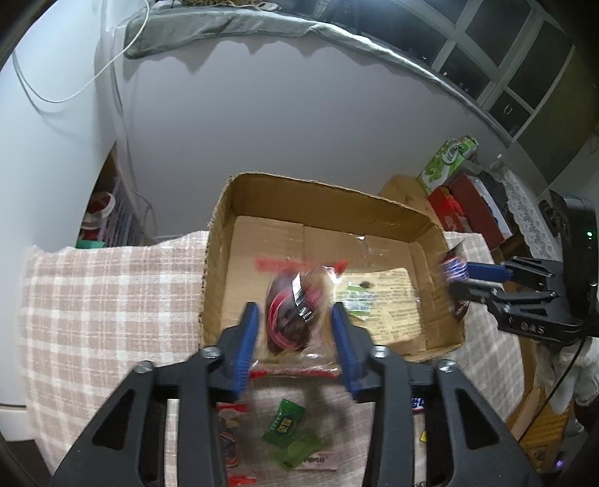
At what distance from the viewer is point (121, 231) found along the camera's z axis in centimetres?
56.4

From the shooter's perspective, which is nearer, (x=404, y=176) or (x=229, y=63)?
(x=229, y=63)

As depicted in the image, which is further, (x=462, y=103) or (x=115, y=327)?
(x=462, y=103)

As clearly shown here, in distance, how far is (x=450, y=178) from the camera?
71.9 centimetres

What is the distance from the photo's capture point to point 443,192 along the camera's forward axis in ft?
2.41

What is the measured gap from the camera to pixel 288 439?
0.15 m

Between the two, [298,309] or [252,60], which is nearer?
[298,309]

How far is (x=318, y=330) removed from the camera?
11.5cm

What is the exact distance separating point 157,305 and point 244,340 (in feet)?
0.48

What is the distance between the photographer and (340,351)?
0.273ft

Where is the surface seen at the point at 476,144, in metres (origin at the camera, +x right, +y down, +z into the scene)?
(0.703, -0.404, 0.616)

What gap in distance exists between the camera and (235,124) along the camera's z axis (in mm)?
517

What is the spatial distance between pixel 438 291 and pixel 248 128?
22.05 inches

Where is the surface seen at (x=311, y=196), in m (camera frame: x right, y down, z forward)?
(0.017, -0.054, 0.233)

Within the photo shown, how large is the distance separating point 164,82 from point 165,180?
0.32 m

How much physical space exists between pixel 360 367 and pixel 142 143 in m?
0.68

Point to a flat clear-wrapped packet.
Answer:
(389, 296)

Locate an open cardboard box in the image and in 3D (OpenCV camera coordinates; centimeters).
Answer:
(240, 210), at (-5.9, -4.2, 24.1)

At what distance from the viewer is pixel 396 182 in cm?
82.1
